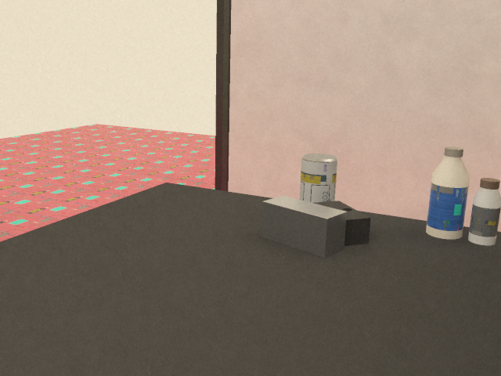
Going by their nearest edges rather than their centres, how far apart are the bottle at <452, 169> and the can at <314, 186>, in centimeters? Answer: 17 cm.
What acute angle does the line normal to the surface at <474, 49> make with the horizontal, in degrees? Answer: 0°.
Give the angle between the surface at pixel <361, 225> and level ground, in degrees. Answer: 90°.
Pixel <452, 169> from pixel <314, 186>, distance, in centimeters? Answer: 24 cm.
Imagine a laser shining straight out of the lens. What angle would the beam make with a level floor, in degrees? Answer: 14°.
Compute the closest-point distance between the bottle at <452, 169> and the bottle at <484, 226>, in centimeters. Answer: 1 cm.
